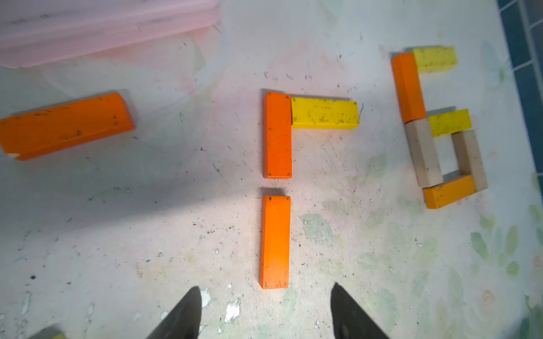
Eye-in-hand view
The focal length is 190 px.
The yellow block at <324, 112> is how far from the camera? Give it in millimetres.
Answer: about 222 millimetres
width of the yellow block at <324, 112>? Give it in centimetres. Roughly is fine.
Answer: about 3 centimetres
